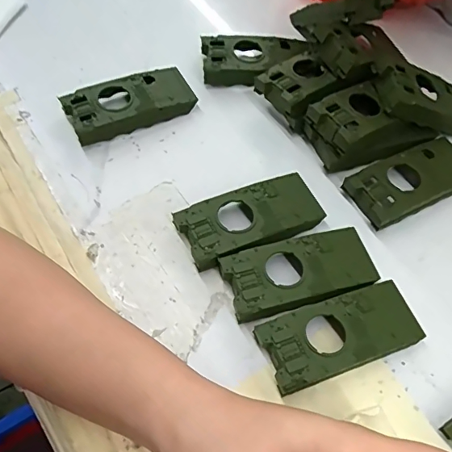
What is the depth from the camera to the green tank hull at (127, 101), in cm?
37.7
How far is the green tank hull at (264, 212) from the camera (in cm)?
33.2
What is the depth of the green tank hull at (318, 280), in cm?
31.4
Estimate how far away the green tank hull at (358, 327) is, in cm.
29.7
